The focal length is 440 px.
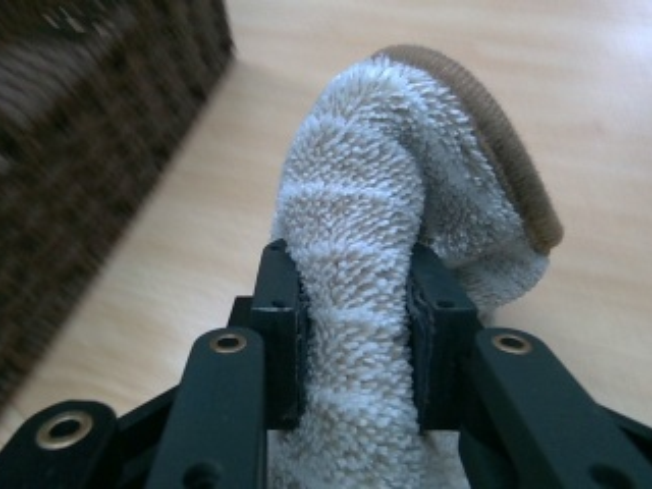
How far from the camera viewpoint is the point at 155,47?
210 mm

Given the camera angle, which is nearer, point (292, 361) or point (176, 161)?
point (292, 361)

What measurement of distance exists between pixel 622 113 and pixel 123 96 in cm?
25.9

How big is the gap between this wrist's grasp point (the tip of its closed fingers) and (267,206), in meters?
0.112

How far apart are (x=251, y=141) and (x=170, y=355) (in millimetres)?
127

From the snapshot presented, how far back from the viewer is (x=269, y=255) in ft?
0.310

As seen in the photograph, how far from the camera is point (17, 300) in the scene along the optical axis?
160mm

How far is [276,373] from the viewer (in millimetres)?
77

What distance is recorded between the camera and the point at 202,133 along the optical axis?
0.251 metres

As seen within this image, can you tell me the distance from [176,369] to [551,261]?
0.529ft

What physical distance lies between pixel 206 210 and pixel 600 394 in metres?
0.180

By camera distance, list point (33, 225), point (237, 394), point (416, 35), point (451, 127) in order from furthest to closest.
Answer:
point (416, 35) > point (33, 225) > point (451, 127) > point (237, 394)

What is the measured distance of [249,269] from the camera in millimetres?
195

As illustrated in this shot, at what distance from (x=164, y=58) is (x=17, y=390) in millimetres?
163

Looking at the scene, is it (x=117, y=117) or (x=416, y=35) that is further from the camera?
(x=416, y=35)

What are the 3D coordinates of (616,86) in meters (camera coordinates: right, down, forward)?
(0.168, -0.092, 0.262)

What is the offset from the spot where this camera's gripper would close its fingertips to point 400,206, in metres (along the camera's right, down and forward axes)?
(0.011, -0.014, -0.024)

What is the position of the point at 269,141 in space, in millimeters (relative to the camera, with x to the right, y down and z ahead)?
(-31, -57, 245)

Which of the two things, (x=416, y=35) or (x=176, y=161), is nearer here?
(x=176, y=161)

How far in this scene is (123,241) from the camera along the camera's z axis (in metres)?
0.207

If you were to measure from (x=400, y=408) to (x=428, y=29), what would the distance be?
29.6 cm

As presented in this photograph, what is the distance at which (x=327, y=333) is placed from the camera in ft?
0.275

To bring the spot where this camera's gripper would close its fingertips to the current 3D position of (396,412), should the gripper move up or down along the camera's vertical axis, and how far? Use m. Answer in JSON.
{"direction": "down", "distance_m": 0.023}

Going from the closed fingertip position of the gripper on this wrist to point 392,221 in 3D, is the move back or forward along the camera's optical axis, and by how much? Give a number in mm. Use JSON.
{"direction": "back", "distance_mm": 25}

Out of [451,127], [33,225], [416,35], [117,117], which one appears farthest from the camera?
[416,35]

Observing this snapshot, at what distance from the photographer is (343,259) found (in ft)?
0.281

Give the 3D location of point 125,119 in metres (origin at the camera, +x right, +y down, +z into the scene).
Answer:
(-0.091, -0.057, 0.197)
